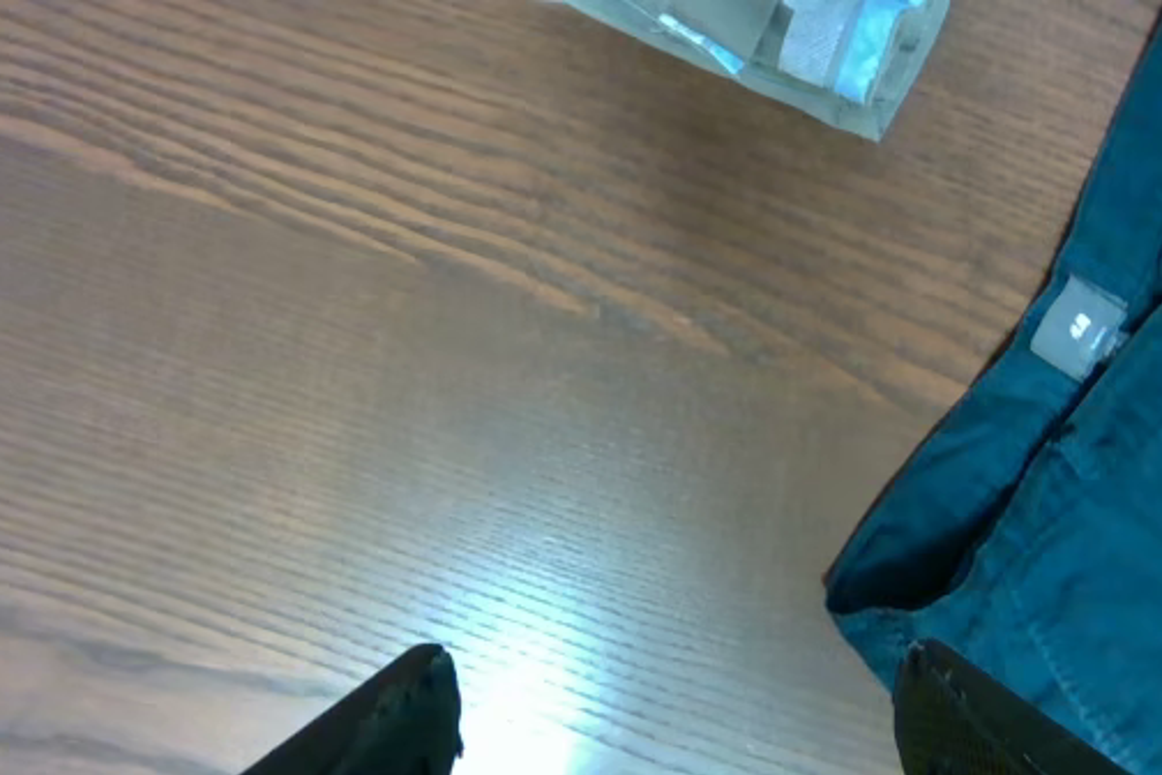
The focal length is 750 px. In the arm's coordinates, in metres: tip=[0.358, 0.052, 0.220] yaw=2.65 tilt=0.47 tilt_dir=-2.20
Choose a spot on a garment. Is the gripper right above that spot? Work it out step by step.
Garment: pixel (1130, 531)
Going straight down, the gripper lands at: (637, 500)
Error right in the picture ≈ 0.220 m
Error up in the picture ≈ -0.013 m
Picture right, in the arm's axes = (cos(yaw), sin(yaw)) = (cos(2.65), sin(2.65)) = (-0.882, 0.472)
Picture up, in the arm's axes = (-sin(yaw), cos(yaw)) = (-0.472, -0.882)
Move = error right * picture right + error up * picture up = 0.220 * (-0.882, 0.472) + (-0.013) * (-0.472, -0.882) = (-0.188, 0.115) m
Target = tip + move = (0.358, 0.052) + (-0.188, 0.115) = (0.170, 0.167) m
Length of the move = sqrt((-0.188)^2 + 0.115^2) = 0.220 m
Lined up (within 0.02 m)? 0.220 >= 0.02, so no
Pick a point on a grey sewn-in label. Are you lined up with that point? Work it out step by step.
Grey sewn-in label: pixel (1080, 335)
Going straight down, the gripper lands at: (637, 500)
Error right in the picture ≈ 0.194 m
Error up in the picture ≈ 0.074 m
Picture right, in the arm's axes = (cos(yaw), sin(yaw)) = (cos(2.65), sin(2.65)) = (-0.882, 0.472)
Picture up, in the arm's axes = (-sin(yaw), cos(yaw)) = (-0.472, -0.882)
Move = error right * picture right + error up * picture up = 0.194 * (-0.882, 0.472) + 0.074 * (-0.472, -0.882) = (-0.206, 0.026) m
Target = tip + move = (0.358, 0.052) + (-0.206, 0.026) = (0.152, 0.078) m
Length of the move = sqrt((-0.206)^2 + 0.026^2) = 0.208 m
Lined up (within 0.02 m)? 0.208 >= 0.02, so no
